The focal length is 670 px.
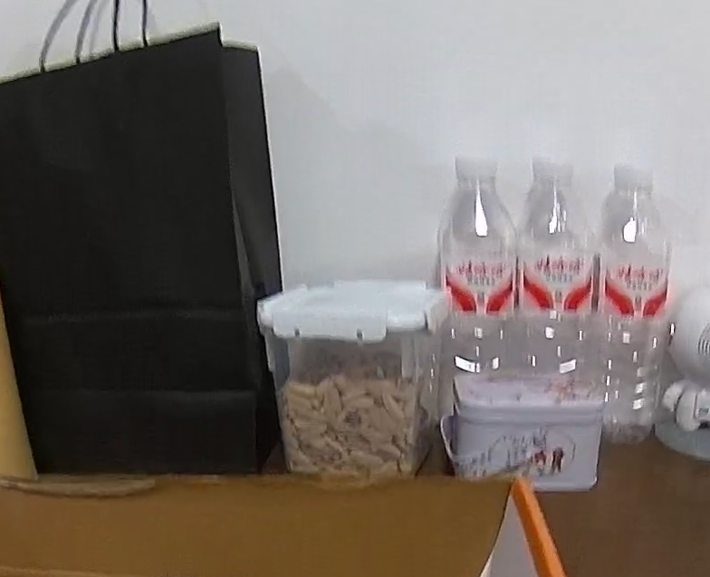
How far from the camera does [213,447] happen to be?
0.49 metres

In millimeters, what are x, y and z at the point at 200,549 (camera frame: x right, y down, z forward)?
(-82, 136, 329)

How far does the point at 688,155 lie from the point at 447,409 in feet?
1.02

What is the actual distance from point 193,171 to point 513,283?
254mm

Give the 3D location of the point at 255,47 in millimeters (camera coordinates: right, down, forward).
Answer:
(-80, -213, 556)

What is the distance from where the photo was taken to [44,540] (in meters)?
0.34

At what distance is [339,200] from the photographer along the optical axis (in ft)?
1.88

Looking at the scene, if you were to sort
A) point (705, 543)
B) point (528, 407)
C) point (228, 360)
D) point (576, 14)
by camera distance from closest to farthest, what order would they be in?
1. point (705, 543)
2. point (528, 407)
3. point (228, 360)
4. point (576, 14)

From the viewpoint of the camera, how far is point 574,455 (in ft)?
1.47

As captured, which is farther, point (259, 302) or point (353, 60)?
point (353, 60)

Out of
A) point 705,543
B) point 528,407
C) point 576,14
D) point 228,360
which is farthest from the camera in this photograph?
point 576,14

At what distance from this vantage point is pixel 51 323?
49.9 cm

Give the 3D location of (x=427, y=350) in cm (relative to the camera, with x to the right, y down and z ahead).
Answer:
(5.0, 4.1, 45.9)

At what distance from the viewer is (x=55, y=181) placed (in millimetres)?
485

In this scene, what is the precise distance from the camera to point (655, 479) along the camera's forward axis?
46.2 centimetres

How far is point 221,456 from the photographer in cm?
49.0

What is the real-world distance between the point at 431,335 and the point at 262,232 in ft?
0.50

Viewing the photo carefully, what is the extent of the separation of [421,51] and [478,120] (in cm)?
7.4

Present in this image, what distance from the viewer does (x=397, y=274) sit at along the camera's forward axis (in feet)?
1.90

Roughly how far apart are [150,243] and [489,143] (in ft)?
0.93

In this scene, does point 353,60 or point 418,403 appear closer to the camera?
point 418,403

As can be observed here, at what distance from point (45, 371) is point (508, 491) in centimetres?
38.2

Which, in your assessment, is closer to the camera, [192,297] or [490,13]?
[192,297]
